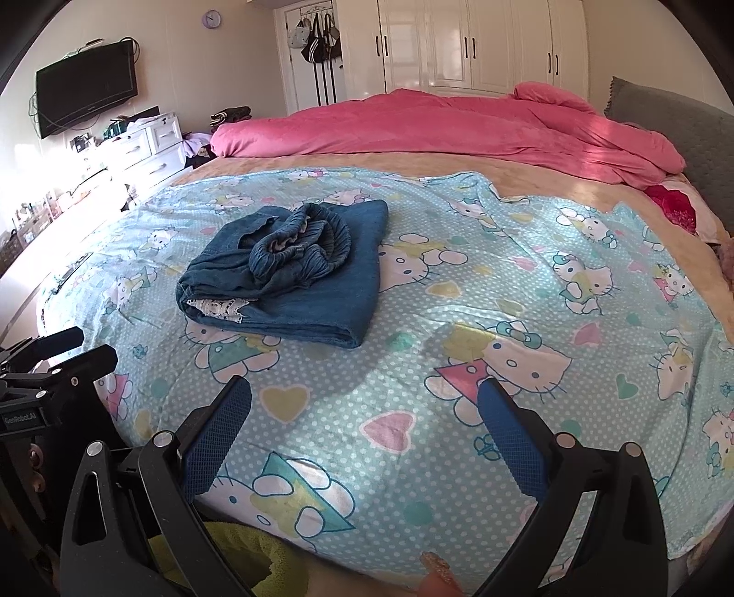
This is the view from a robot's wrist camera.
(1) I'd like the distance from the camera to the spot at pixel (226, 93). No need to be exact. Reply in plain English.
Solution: Looks like 1870 mm.
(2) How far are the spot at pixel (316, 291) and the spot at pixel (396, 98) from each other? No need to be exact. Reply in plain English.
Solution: That's roughly 1083 mm.
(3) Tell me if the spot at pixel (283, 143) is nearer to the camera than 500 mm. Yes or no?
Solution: no
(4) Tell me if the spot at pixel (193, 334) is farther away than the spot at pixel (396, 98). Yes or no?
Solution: no
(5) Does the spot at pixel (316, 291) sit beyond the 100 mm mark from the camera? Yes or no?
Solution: yes
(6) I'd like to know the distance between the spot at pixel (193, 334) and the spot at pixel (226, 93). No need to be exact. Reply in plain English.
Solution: 2807 mm
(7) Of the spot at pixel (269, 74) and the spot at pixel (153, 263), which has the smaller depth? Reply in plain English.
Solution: Looks like the spot at pixel (153, 263).
